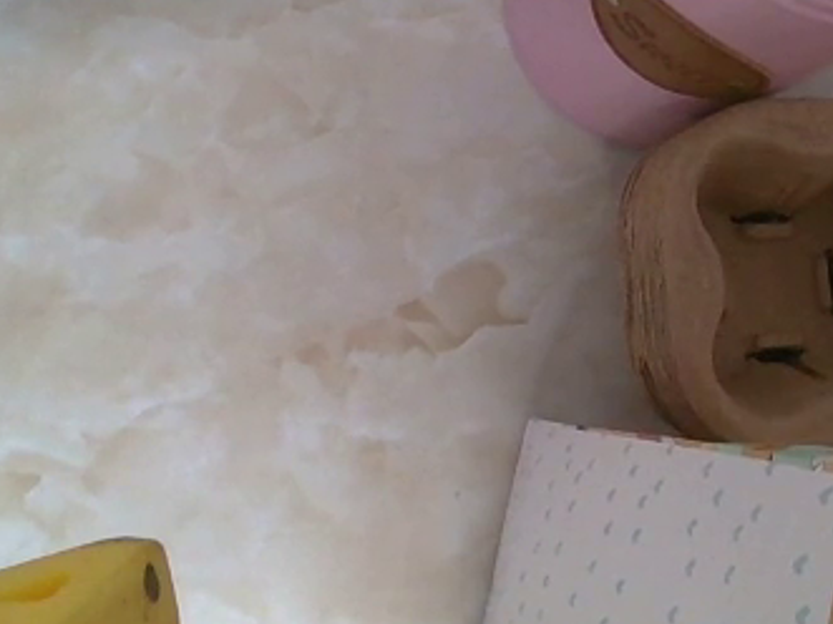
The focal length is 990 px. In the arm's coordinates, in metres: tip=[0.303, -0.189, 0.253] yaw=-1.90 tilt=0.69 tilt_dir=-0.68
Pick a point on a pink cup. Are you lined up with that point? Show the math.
Pink cup: pixel (660, 3)
Where the gripper would land if lowered vertically: (299, 468)
Offset right in the image ≈ 0.080 m
Offset up in the image ≈ 0.125 m
Image right, in the arm's axes = (cos(yaw), sin(yaw)) = (cos(-1.90), sin(-1.90)) = (-0.323, -0.946)
Image up, in the arm's axes = (-sin(yaw), cos(yaw)) = (0.946, -0.323)
Move = offset right · image right + offset up · image up = 0.080 · (-0.323, -0.946) + 0.125 · (0.946, -0.323) = (0.092, -0.116) m
New position = tip + move = (0.303, -0.189) + (0.092, -0.116) = (0.395, -0.305) m
Distance to move = √(0.092² + (-0.116)²) = 0.148 m
Lined up (within 0.02 m)? 0.148 ≥ 0.02, so no
